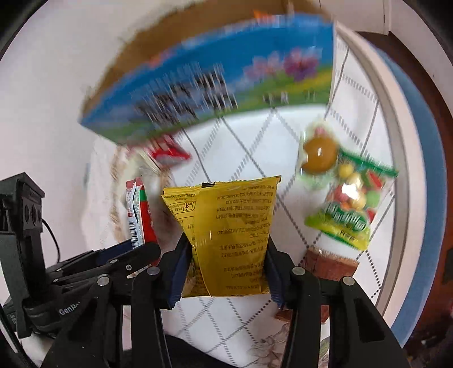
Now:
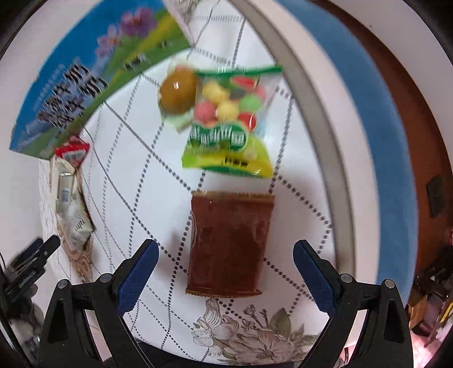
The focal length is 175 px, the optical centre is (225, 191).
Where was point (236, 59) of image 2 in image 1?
[366, 144]
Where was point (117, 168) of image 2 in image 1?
hidden
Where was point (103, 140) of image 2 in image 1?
[217, 161]
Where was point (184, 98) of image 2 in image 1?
[324, 168]
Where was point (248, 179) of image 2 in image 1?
[349, 248]
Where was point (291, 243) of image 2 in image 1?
hidden
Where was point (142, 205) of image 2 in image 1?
hidden
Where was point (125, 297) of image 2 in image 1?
on the gripper
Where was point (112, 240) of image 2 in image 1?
hidden
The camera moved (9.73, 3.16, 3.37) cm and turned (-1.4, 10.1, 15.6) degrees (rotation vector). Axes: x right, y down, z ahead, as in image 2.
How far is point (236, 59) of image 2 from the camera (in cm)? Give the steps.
Same point in image 1: (366, 144)
Lens distortion: too large to triangulate
Depth ≈ 12.2 cm
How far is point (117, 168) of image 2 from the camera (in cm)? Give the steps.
Same point in image 1: hidden, so can't triangulate
Depth ≈ 16.9 cm
